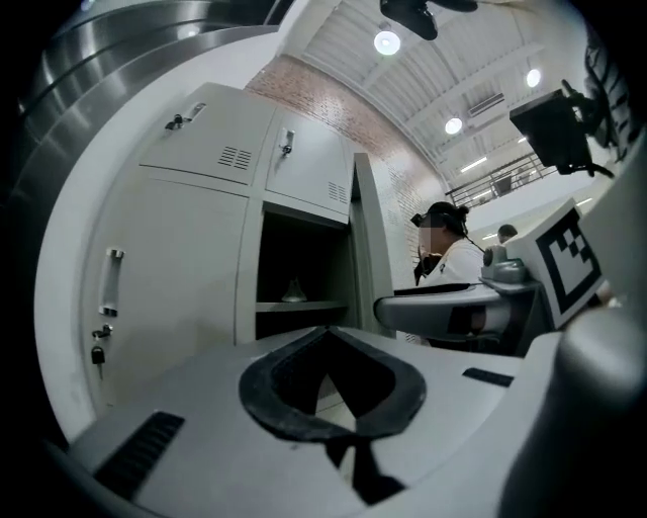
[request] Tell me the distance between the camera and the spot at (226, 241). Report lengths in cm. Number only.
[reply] 24.7
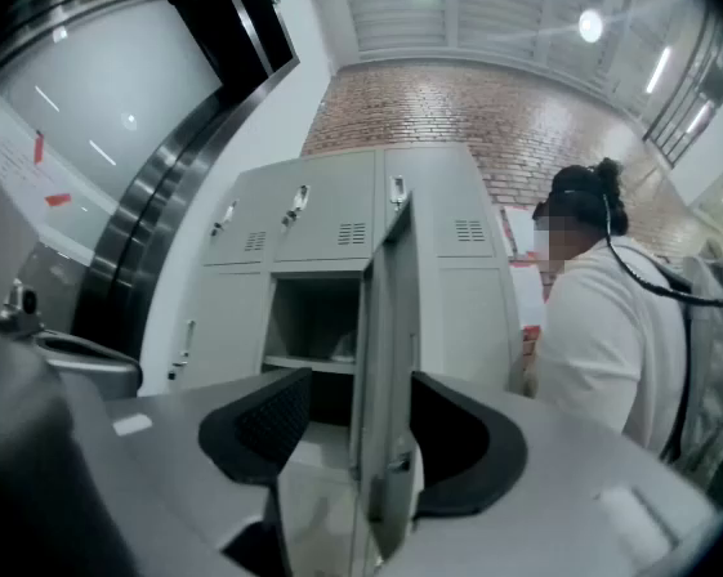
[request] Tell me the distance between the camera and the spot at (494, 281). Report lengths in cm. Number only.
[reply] 38.0
